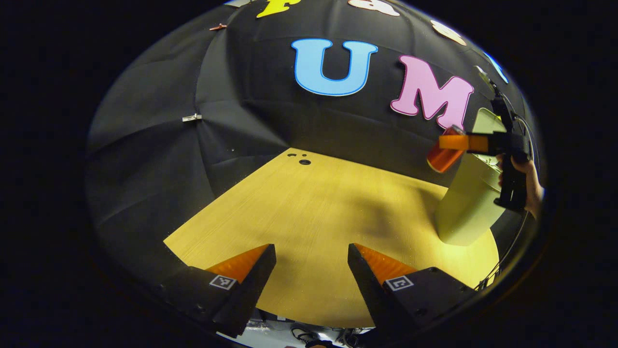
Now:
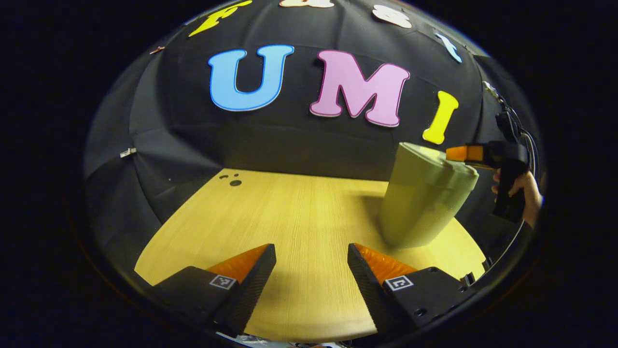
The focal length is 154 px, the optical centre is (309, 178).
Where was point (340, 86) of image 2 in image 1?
[418, 89]
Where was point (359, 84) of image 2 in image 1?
[434, 90]
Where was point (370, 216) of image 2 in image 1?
[427, 212]
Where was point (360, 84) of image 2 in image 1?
[435, 91]
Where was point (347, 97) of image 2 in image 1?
[424, 100]
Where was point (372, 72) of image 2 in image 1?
[445, 82]
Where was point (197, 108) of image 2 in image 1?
[276, 86]
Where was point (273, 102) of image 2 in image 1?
[358, 92]
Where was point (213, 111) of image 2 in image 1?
[293, 91]
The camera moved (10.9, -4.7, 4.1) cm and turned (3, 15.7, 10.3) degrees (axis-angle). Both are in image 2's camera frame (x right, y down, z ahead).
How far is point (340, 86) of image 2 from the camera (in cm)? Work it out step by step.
Match in image 1: (418, 89)
Lens distortion: too large to triangulate
Depth ≈ 44.2 cm
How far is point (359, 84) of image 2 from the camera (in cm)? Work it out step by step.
Match in image 1: (434, 90)
Lens distortion: too large to triangulate
Depth ≈ 42.9 cm
